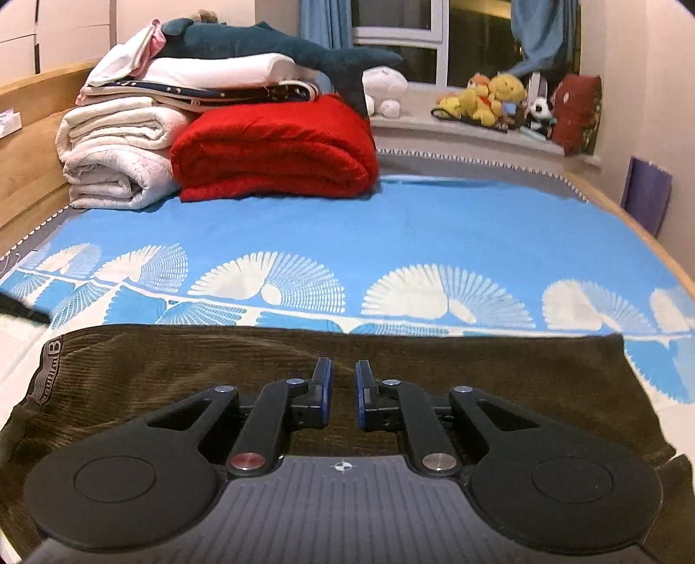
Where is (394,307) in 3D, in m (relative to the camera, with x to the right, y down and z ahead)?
(0.072, 0.024, 0.481)

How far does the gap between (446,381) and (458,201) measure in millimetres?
603

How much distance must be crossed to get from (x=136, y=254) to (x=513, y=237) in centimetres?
86.0

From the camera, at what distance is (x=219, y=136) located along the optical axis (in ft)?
2.322

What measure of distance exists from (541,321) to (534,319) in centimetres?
1.2

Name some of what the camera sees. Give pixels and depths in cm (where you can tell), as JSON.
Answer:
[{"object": "folded red blanket", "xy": [278, 152], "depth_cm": 73.4}, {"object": "bed", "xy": [434, 226], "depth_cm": 69.6}, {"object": "window sill", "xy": [416, 126]}]

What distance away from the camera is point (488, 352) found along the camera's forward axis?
38.8 centimetres

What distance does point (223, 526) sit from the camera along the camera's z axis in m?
0.039

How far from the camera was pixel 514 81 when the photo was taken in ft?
3.427

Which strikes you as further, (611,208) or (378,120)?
(378,120)

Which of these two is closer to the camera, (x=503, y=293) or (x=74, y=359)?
(x=74, y=359)

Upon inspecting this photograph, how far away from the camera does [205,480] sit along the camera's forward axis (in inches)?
1.90

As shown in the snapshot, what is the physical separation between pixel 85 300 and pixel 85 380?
0.245 m

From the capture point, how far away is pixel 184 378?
1.170 ft

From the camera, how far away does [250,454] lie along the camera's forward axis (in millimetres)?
58

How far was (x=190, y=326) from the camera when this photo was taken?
0.431 meters

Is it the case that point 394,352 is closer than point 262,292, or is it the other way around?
point 394,352

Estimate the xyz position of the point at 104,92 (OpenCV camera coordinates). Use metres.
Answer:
(-0.804, -0.665, 0.698)
